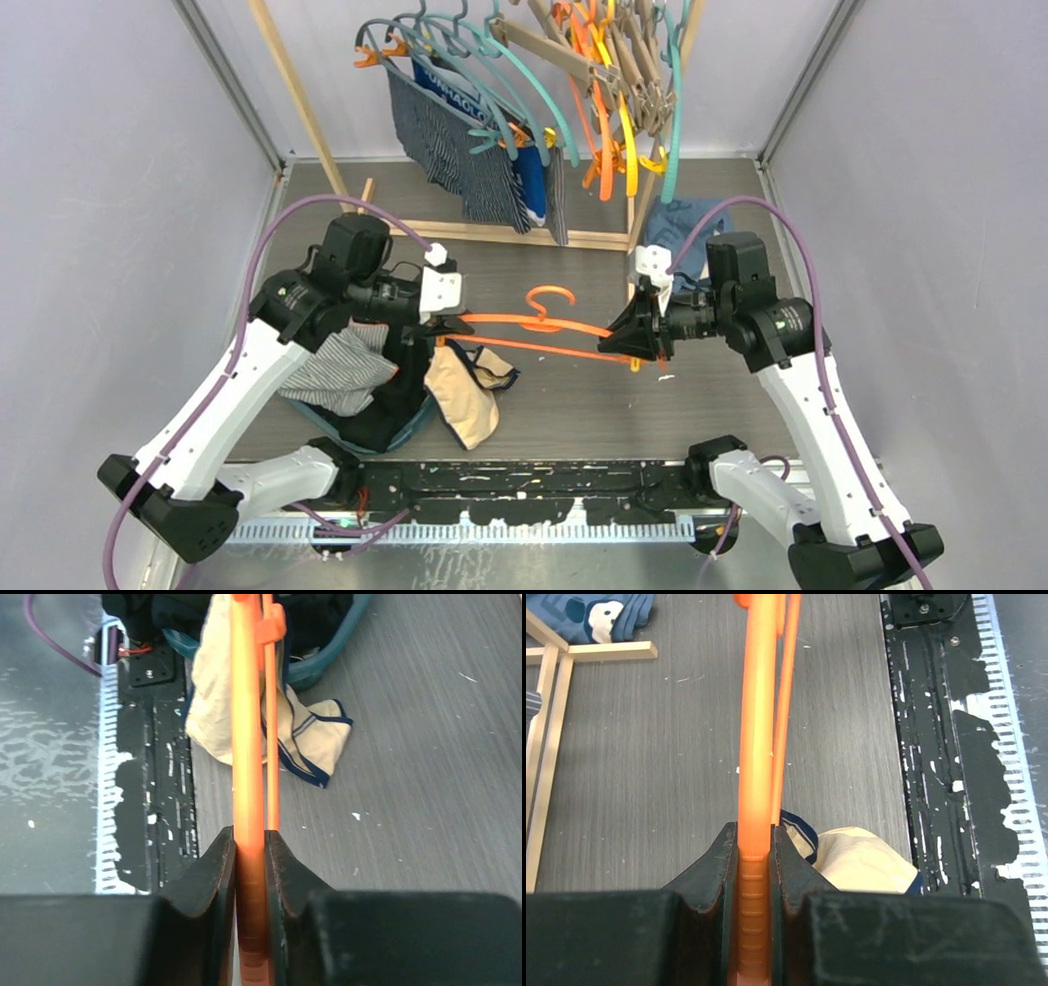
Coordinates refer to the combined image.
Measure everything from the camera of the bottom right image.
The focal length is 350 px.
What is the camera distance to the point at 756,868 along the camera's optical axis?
0.368 ft

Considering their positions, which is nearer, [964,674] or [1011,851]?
[1011,851]

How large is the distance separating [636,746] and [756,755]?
39.9 centimetres

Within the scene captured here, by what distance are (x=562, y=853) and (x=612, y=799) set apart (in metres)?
0.097

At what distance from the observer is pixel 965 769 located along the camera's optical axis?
41.0 cm

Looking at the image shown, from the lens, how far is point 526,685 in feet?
1.628

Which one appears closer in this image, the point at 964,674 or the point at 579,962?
the point at 579,962

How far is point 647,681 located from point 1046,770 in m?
0.497

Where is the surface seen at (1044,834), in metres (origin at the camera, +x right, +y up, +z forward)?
(0.268, -0.046, 0.389)

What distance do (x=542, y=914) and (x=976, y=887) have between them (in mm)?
428

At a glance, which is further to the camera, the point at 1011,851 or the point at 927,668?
the point at 927,668

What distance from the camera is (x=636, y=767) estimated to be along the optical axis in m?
0.452

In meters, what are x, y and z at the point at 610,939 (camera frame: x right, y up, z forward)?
(-0.016, -0.013, 0.030)

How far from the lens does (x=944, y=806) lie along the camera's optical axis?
0.407 m

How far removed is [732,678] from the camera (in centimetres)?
46.5

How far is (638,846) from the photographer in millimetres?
430

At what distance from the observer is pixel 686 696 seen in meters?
0.466
